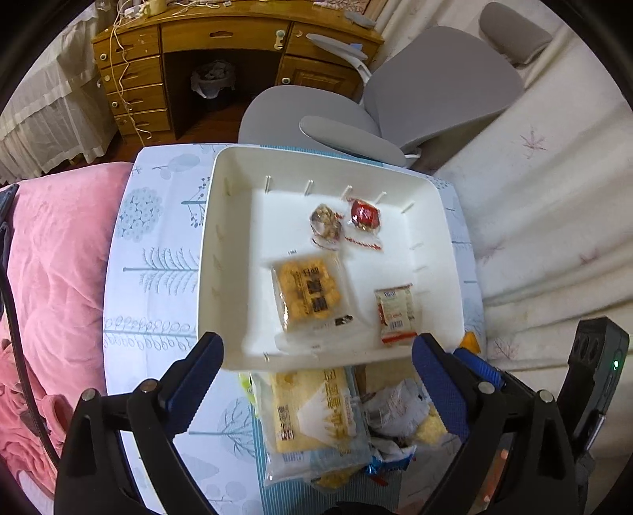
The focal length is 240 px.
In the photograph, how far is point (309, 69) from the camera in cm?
72.3

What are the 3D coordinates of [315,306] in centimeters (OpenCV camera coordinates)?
(-0.1, 4.3, 27.6)

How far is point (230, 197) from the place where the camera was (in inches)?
12.68

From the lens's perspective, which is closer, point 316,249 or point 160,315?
point 160,315

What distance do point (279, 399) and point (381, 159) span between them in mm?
418

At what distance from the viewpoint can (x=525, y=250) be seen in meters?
0.323

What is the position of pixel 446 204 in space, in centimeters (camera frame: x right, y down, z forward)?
(27.7, -13.6, 45.7)

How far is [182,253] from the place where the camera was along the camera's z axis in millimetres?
288

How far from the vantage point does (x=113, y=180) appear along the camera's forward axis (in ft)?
1.289

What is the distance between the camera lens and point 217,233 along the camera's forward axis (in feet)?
0.926

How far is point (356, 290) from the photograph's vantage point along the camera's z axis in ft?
1.117

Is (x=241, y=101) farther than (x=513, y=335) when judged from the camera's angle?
Yes

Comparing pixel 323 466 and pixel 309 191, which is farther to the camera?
pixel 309 191

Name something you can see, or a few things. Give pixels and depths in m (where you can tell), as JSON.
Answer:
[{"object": "tray", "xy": [222, 253], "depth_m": 0.301}, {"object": "desk", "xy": [222, 35]}, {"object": "biscuit pack", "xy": [306, 291], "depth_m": 0.281}, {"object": "sachet", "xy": [395, 312], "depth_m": 0.330}, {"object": "chair", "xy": [316, 115]}, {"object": "table", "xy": [150, 300], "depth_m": 0.260}]

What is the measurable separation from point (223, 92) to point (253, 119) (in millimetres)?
712

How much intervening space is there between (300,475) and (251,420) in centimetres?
9.7

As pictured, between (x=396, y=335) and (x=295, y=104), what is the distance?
0.741 meters

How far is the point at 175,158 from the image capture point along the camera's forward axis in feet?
1.040
